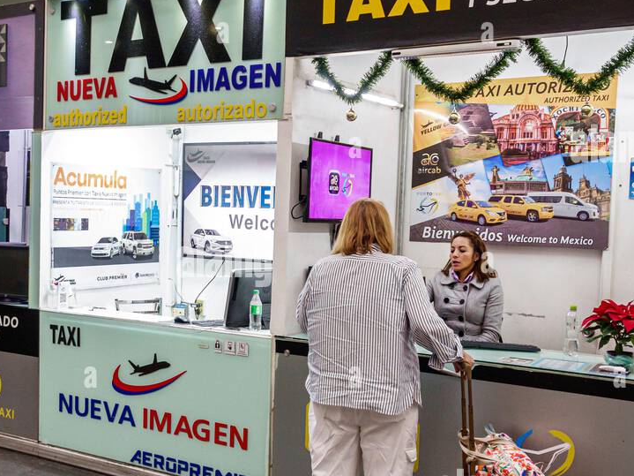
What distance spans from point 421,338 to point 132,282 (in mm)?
2728

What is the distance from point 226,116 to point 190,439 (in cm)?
169

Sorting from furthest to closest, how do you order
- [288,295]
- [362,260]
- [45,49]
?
[45,49], [288,295], [362,260]

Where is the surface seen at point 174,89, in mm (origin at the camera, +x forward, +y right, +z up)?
(4403, -761, 784)

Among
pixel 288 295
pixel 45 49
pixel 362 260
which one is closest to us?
pixel 362 260

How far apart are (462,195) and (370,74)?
145 cm

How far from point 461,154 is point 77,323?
2.68 meters

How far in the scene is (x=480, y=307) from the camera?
15.1 feet

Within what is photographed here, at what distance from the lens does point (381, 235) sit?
3.31 meters

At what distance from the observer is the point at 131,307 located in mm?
5163

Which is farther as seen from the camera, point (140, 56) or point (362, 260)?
point (140, 56)

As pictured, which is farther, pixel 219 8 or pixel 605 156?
pixel 605 156

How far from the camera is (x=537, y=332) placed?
17.5 feet

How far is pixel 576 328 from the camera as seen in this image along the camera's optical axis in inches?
193

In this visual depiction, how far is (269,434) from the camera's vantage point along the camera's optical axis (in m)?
4.03

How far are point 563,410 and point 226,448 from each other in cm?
166

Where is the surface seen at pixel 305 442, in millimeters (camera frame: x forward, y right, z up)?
(3914, -54, -980)

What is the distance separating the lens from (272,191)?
5.32m

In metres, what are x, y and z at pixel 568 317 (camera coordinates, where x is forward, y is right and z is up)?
(4.70, 1.37, -0.44)

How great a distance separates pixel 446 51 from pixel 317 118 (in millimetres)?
782

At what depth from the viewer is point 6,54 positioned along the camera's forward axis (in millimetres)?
4976

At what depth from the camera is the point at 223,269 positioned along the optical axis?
5.43m
